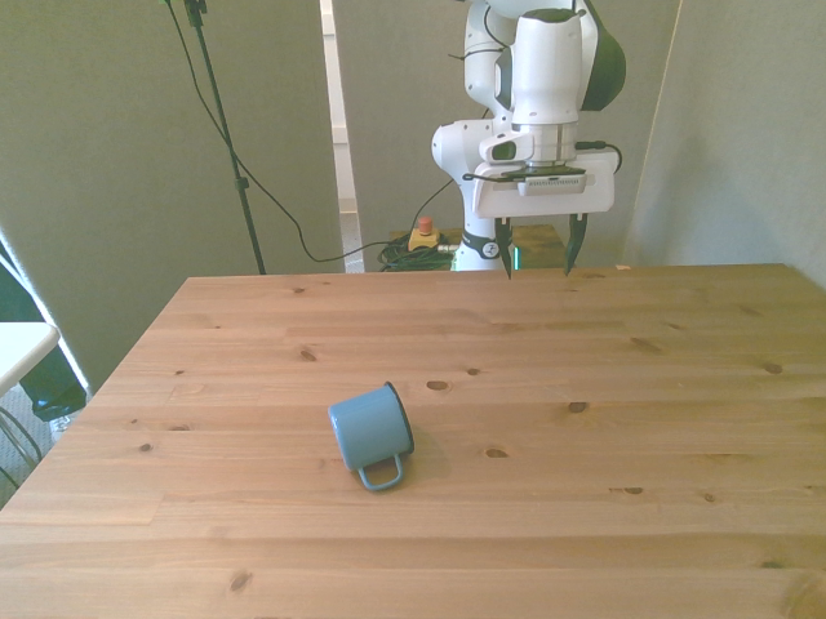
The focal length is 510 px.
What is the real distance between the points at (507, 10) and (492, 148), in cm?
31.6
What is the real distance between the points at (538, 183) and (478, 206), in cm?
8.8
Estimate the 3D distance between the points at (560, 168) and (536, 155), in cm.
4.5
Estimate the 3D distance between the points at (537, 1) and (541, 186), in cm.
32.4
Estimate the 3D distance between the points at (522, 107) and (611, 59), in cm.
15.2
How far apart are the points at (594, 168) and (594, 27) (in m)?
0.218
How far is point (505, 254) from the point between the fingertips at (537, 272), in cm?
6.4
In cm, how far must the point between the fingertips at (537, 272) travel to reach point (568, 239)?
6.8
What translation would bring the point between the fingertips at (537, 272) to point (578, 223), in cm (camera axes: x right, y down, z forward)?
4.8, -6.7, -4.6
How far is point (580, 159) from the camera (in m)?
0.683
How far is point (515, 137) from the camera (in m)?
0.667
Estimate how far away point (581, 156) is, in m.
0.692
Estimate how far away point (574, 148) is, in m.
0.667
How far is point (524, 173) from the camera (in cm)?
68.9
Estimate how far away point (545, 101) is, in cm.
62.9
